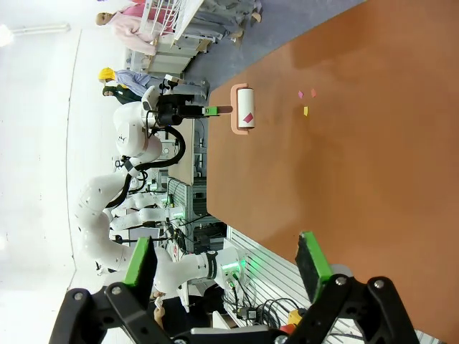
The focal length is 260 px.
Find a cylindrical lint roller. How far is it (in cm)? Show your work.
Pixel: (246, 96)
Edge pixels: (246, 88), (246, 127)
Size in the image = 127 - 88 = 39 px
True size ≈ 10.5 cm
Depth = focal length * true size / size in the image = 260 * 10.5 / 39 = 70.0 cm
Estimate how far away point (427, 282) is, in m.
0.303
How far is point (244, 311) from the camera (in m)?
0.973
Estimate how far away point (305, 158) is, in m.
0.618
